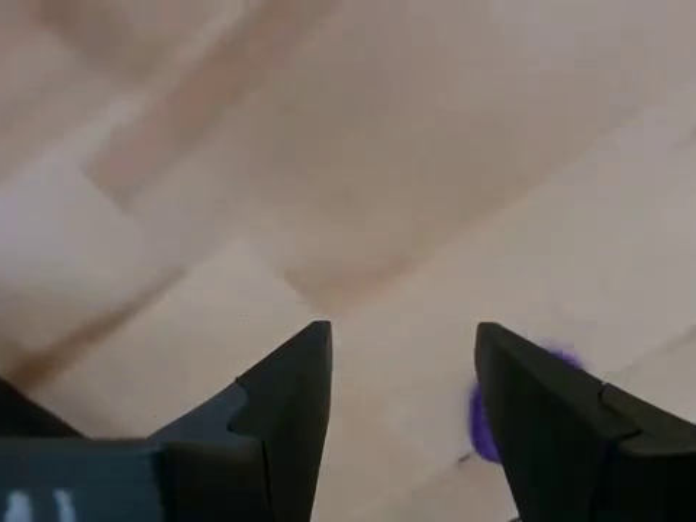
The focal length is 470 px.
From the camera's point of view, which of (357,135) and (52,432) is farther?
(52,432)

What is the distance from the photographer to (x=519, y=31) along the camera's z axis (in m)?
0.133

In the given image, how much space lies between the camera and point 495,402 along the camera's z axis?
0.302 feet

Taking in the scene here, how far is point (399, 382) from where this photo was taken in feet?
0.631

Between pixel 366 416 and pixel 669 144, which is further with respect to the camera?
pixel 366 416

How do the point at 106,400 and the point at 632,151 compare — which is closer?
the point at 632,151

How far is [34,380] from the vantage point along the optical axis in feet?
0.612

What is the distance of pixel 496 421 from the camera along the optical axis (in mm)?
91

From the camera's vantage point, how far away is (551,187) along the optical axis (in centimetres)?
15.5

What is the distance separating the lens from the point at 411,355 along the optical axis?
186 millimetres

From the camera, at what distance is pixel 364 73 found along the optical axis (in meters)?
0.138

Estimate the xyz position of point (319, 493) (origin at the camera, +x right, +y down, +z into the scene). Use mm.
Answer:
(-13, 111, 223)

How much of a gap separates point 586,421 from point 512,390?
0.022m

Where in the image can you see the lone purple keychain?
(483, 425)

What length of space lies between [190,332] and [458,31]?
0.138 meters

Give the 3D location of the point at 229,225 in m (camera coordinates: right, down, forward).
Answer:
(-0.039, -0.012, 0.159)

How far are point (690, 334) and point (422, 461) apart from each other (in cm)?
12.8

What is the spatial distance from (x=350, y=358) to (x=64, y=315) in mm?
106
